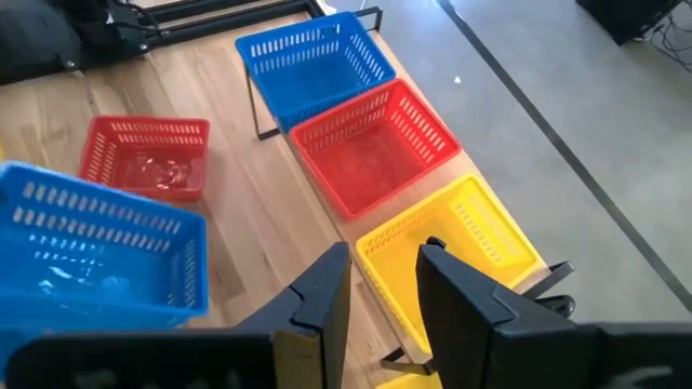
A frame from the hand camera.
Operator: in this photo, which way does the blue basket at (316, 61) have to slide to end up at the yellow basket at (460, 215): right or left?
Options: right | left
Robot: right
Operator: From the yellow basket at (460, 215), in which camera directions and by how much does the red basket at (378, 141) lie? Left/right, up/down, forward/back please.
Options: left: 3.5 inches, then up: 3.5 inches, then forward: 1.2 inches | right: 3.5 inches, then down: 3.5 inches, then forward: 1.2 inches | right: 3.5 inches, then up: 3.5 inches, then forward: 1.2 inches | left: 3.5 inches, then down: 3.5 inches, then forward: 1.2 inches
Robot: left: 3.5 inches, then up: 3.5 inches, then forward: 1.2 inches
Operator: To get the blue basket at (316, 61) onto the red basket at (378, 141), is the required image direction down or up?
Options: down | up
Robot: down
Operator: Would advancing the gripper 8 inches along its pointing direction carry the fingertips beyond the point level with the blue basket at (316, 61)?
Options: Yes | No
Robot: No
